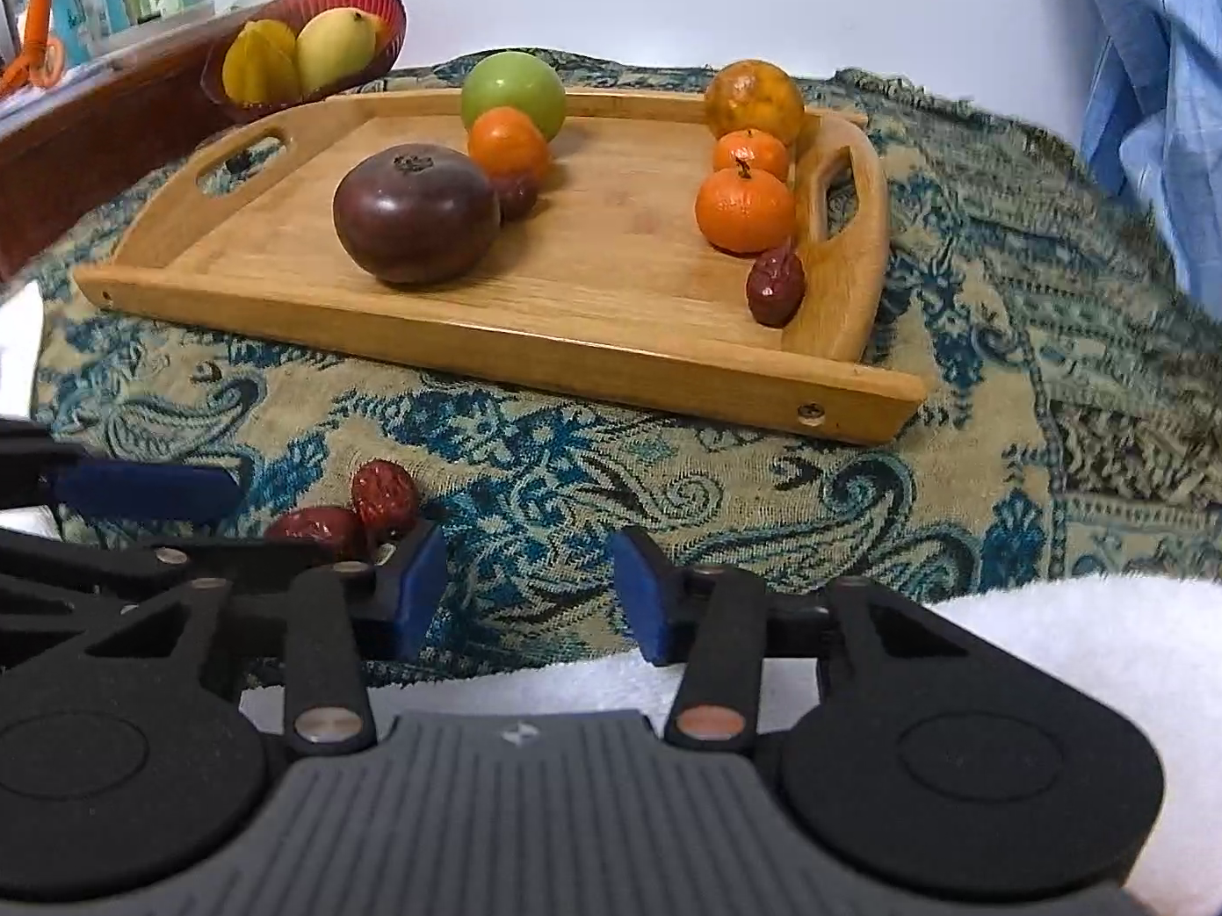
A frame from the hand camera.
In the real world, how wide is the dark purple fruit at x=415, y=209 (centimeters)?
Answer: Probably around 6.3 centimeters.
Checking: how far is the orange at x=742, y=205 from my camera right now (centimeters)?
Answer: 24.0 centimeters.
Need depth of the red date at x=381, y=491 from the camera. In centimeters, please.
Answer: I'd estimate 18.3 centimeters.
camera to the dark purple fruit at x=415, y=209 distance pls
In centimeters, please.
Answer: Roughly 23.4 centimeters.
